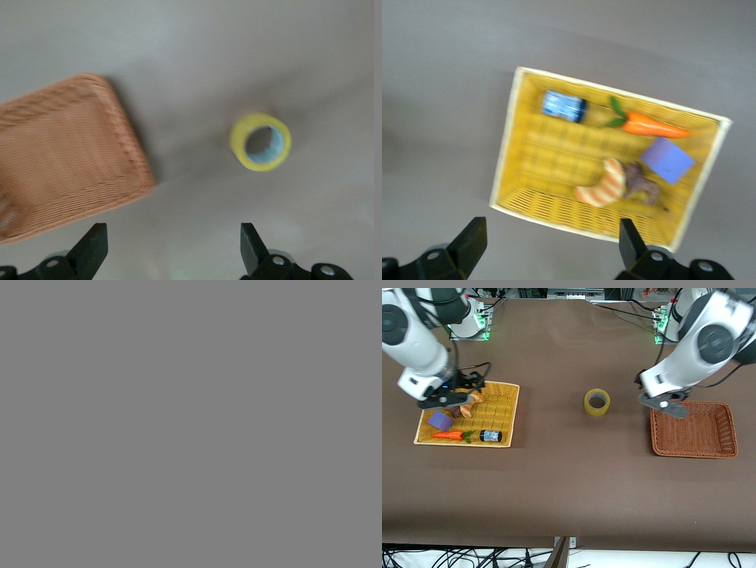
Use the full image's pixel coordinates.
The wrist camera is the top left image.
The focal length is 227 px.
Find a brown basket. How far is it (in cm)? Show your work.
Pixel: (131, 146)
Edge pixels: (35, 91), (80, 218)
Apparent size = √((80 − 35)² + (218 − 91)²) = 135 px
Real size ≈ 24.4 cm
Distance = focal length × real size ÷ apparent size = 227 × 24.4 ÷ 135 = 41.0 cm
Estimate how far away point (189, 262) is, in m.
0.570
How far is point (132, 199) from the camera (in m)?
0.423
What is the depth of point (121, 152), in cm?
45.3
